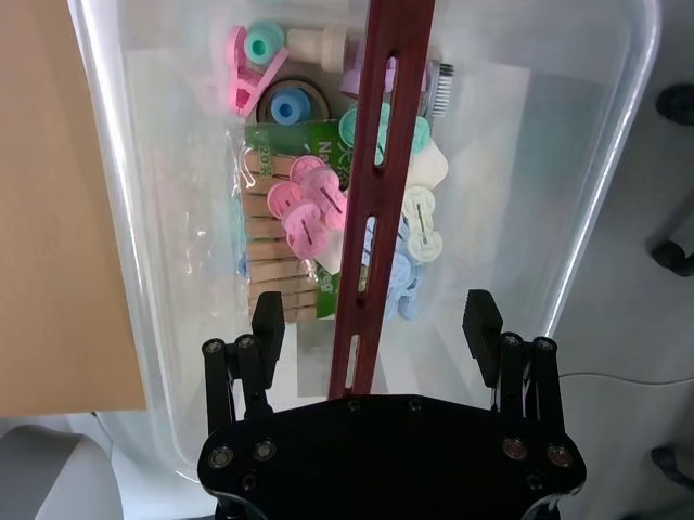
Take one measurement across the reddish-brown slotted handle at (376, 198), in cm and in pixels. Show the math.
Real span ≈ 1.8 cm
Opposite edges: (349, 194), (401, 202)
Span in pixels = √((401 - 349)² + (202 - 194)²) = 53 px
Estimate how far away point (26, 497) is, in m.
0.45
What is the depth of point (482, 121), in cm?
29.8
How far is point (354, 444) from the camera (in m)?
0.11
